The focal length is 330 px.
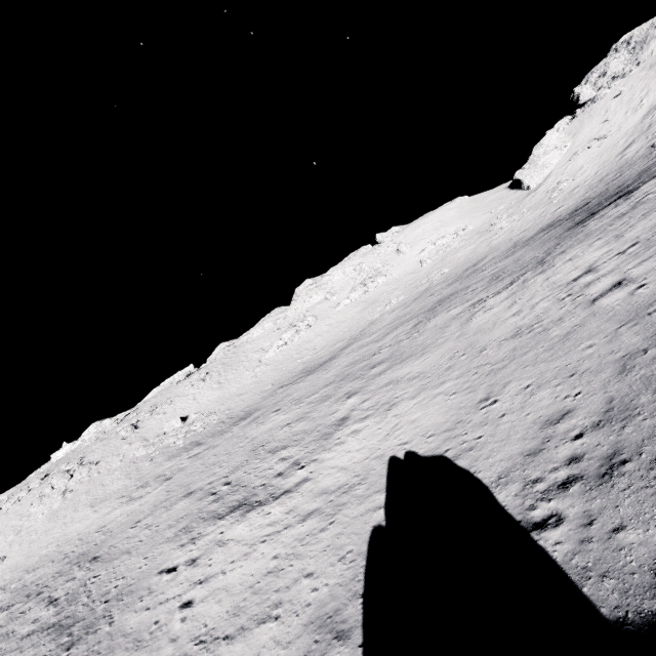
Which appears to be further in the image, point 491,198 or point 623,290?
point 491,198

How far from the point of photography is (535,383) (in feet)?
41.9

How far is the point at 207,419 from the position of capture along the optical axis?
140 ft

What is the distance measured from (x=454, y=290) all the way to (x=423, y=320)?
6849mm

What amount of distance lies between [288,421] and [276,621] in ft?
53.9

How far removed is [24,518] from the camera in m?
37.5

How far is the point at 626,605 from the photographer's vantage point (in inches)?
225

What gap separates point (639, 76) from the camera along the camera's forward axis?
48750mm

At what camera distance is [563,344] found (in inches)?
536

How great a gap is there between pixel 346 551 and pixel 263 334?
196ft

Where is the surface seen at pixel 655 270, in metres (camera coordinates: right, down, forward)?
(13.23, -2.34, 13.25)

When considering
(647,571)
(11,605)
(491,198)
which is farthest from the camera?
(491,198)

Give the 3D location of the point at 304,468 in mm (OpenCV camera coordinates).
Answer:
(-1305, 7976, 18562)

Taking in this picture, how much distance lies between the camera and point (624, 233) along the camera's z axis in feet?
58.4

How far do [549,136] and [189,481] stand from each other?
7839 centimetres

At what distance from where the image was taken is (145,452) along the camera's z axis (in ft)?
131

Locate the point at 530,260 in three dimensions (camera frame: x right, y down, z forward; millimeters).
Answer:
(15642, -5188, 25344)

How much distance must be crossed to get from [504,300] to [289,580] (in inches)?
776

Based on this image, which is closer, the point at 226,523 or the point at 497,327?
the point at 226,523

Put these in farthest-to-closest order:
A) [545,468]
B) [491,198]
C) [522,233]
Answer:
[491,198] > [522,233] > [545,468]

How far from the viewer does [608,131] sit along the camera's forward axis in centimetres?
4797

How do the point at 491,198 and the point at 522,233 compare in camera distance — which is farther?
the point at 491,198

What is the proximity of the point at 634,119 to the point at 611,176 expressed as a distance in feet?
51.7
